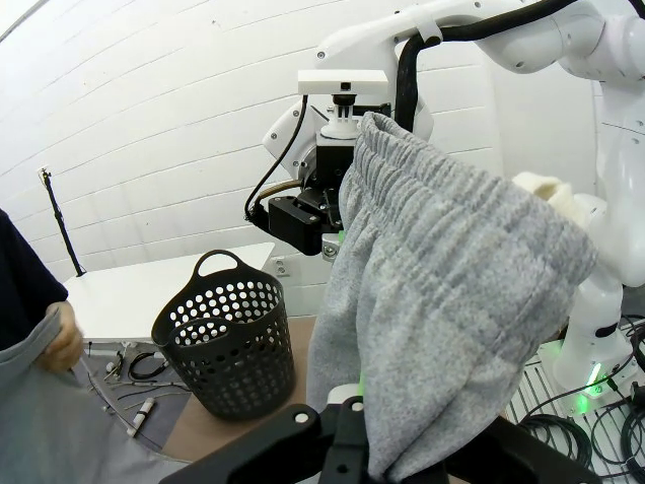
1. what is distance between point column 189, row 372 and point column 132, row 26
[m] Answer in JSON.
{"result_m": 1.92}
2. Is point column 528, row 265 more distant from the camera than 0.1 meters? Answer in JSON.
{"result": false}
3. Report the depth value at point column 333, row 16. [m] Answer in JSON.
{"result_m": 1.51}
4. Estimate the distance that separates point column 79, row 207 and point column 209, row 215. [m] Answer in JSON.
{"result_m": 0.98}
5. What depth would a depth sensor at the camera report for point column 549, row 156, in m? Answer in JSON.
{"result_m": 1.57}
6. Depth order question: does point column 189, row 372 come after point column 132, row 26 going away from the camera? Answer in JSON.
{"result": false}
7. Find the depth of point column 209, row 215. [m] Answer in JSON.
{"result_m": 1.89}
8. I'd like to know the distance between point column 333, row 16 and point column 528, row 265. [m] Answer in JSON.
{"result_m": 1.80}
